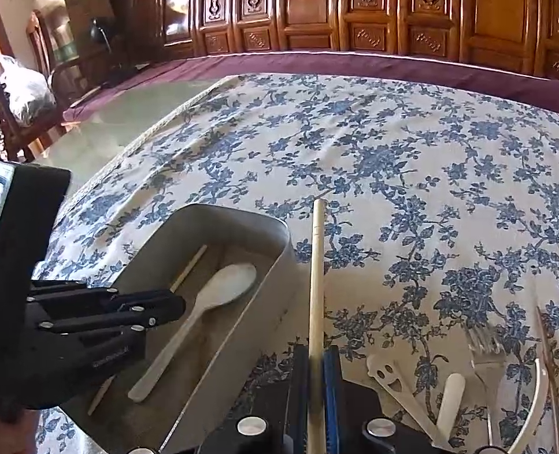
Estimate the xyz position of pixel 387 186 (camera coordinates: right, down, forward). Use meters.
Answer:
(0.114, -0.045, 0.368)

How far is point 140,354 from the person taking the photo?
170 millimetres

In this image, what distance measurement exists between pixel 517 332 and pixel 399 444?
22.4 cm

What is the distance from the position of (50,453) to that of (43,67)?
2041 millimetres

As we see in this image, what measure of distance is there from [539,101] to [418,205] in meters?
0.771

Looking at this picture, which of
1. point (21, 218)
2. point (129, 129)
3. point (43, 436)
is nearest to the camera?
point (21, 218)

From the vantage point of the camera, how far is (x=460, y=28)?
96.9 cm

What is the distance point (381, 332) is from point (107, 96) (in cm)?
156.7

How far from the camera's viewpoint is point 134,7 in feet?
5.329

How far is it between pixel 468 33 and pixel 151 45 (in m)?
1.548

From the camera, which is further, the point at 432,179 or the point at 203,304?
the point at 432,179

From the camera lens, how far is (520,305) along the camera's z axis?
238mm

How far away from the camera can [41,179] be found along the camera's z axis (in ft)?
0.407

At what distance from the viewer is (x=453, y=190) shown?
1.165 ft

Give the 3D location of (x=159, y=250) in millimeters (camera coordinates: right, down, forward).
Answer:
(-109, 19, 309)

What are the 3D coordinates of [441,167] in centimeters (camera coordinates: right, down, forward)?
(19.0, -7.5, 39.0)

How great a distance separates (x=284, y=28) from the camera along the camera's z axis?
4.294ft

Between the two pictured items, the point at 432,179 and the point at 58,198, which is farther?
the point at 432,179

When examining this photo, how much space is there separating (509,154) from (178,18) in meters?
1.701

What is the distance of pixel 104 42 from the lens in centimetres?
151.7

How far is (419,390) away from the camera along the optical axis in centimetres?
21.0

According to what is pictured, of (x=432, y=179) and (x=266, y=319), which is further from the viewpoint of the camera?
(x=432, y=179)

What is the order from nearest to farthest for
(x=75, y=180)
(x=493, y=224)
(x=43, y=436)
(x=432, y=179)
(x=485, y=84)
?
(x=43, y=436)
(x=493, y=224)
(x=432, y=179)
(x=75, y=180)
(x=485, y=84)
